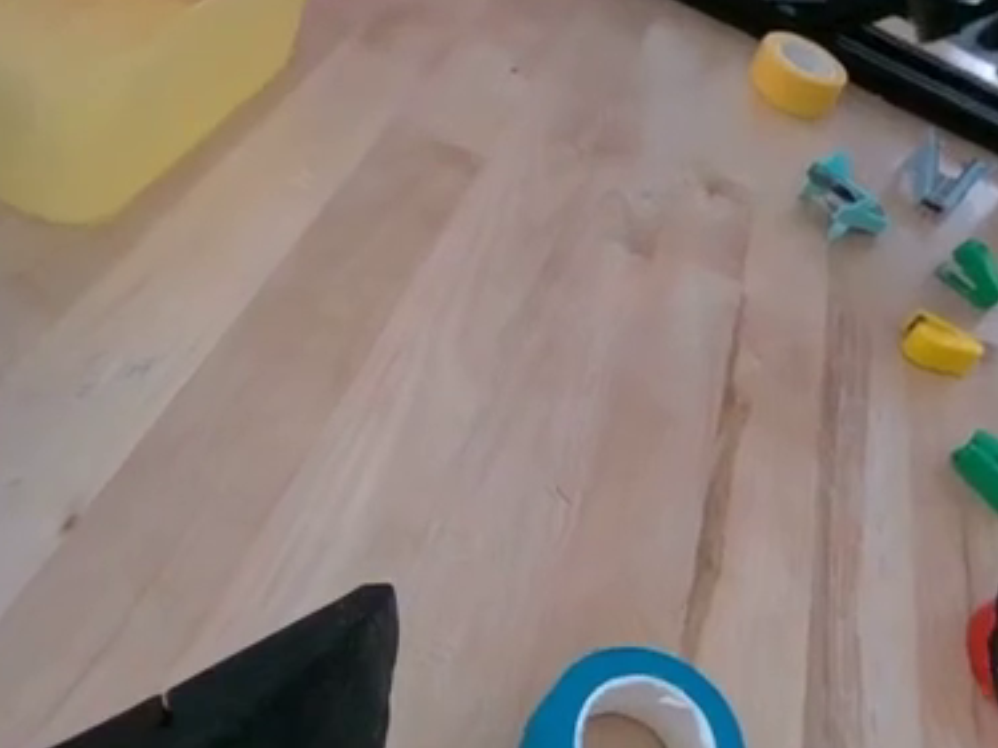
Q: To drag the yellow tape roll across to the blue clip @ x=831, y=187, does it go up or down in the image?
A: down
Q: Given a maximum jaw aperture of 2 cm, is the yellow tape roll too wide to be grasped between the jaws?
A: yes
